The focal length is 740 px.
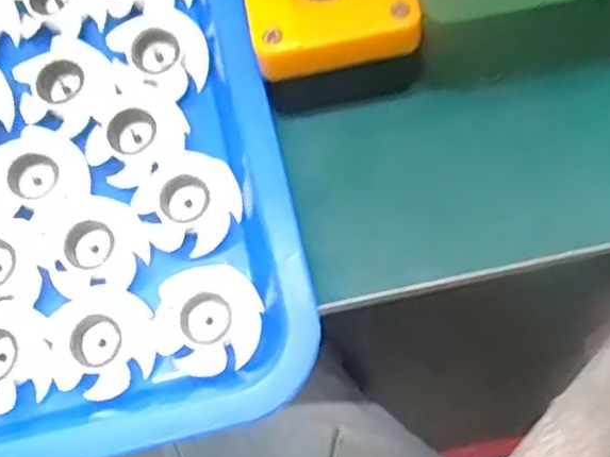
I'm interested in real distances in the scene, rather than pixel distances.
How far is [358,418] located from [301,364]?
24.8 cm

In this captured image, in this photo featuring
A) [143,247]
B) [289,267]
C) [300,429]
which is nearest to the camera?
[289,267]

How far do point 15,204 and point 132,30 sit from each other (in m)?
0.093

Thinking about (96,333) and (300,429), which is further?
(300,429)

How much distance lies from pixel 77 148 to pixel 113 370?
0.102m

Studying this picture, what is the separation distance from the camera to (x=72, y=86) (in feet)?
1.119

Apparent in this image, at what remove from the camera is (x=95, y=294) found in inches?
12.46

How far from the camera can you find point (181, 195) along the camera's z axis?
32.5 centimetres

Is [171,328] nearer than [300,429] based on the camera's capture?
Yes

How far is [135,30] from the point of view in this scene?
1.091ft

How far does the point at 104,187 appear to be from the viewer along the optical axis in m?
0.334

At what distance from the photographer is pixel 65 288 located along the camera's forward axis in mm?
320

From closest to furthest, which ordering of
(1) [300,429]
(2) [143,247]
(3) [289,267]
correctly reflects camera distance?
(3) [289,267] < (2) [143,247] < (1) [300,429]

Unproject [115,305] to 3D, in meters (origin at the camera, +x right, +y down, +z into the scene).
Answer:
(-0.081, 0.033, 0.317)

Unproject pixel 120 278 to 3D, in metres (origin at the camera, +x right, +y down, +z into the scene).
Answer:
(-0.079, 0.022, 0.320)

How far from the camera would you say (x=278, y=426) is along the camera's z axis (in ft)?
1.594

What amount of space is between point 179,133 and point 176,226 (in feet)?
0.144

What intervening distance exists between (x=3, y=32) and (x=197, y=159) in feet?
0.386

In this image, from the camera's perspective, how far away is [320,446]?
0.485m

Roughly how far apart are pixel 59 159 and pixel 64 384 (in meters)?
0.099

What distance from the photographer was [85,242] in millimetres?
322

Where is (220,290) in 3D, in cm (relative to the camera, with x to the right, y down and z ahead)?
(-3.5, 2.6, 30.9)

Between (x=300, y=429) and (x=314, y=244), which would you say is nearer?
(x=314, y=244)
